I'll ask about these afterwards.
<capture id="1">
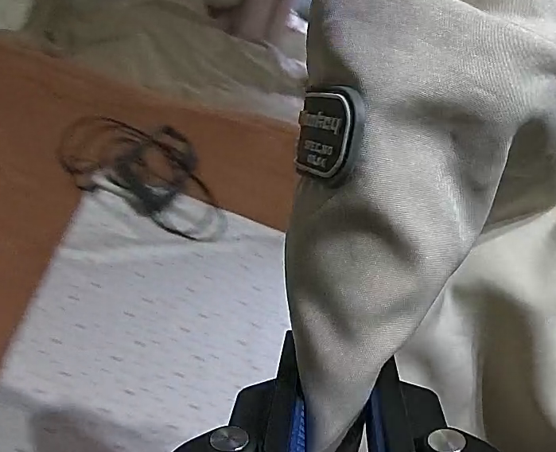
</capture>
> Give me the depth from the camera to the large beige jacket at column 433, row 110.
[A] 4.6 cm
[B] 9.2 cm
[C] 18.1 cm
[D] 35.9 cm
[B] 9.2 cm
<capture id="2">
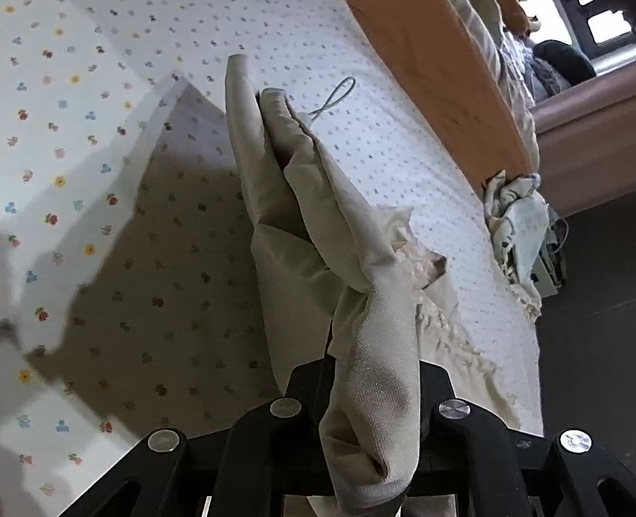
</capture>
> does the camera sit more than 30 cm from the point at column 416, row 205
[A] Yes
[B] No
[A] Yes
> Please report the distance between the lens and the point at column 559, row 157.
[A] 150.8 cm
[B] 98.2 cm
[A] 150.8 cm
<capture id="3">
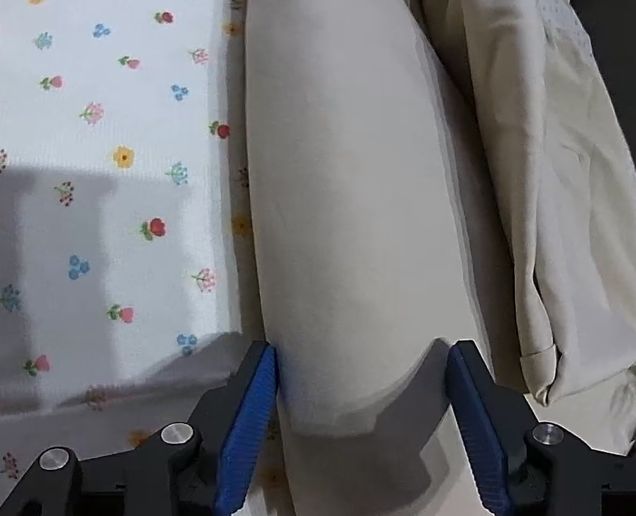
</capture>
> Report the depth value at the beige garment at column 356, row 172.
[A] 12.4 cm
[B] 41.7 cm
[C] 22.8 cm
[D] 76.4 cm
[A] 12.4 cm
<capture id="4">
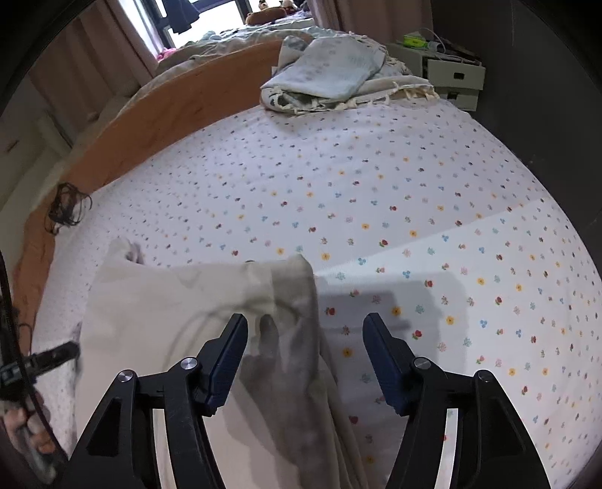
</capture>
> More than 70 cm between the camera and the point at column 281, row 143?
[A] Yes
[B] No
[B] No
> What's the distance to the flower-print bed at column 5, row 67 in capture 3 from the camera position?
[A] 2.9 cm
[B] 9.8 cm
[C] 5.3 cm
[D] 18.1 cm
[B] 9.8 cm
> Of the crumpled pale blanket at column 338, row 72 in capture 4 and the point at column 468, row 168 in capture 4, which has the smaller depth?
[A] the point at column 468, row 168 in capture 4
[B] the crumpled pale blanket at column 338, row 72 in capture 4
[A] the point at column 468, row 168 in capture 4
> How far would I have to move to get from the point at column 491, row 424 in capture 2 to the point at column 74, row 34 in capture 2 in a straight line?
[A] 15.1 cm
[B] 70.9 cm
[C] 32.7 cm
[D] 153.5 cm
[C] 32.7 cm
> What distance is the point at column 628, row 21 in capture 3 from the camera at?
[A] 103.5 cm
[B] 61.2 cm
[A] 103.5 cm
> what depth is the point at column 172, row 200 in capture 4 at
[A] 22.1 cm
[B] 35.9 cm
[B] 35.9 cm
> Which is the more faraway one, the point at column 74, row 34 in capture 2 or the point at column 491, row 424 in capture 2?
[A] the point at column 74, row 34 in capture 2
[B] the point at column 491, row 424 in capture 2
[A] the point at column 74, row 34 in capture 2
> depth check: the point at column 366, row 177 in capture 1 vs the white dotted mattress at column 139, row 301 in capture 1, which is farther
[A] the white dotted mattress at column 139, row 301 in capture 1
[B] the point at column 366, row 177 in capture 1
[A] the white dotted mattress at column 139, row 301 in capture 1
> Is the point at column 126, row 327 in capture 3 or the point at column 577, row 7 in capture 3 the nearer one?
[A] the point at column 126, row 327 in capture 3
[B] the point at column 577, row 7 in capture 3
[A] the point at column 126, row 327 in capture 3
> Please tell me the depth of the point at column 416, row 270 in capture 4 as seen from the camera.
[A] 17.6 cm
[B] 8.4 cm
[A] 17.6 cm
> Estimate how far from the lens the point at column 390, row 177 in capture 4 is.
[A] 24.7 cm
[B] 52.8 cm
[A] 24.7 cm
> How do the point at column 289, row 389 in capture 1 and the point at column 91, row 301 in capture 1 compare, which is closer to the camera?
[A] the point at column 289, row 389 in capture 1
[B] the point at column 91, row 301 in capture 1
[A] the point at column 289, row 389 in capture 1
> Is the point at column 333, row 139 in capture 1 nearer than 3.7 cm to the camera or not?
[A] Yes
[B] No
[B] No
